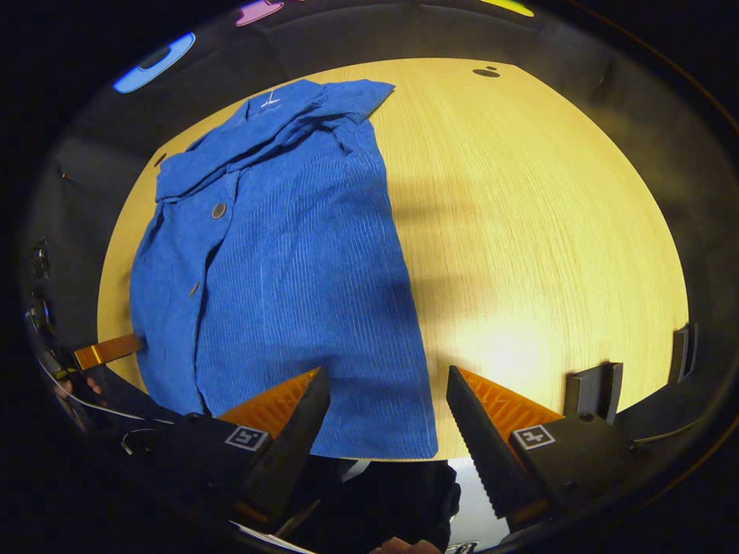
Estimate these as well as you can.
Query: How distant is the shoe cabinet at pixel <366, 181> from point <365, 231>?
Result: No shoe cabinet in view, so I can't say.
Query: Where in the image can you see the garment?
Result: <285, 253>
